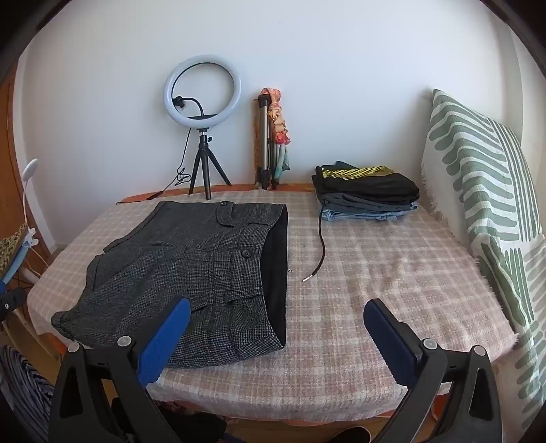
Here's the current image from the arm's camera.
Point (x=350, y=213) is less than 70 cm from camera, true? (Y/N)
Y
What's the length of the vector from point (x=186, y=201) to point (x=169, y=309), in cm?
59.2 cm
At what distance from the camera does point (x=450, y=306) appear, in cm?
26.1 cm
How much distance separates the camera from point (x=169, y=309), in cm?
8.5 cm
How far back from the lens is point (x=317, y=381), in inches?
7.9 in
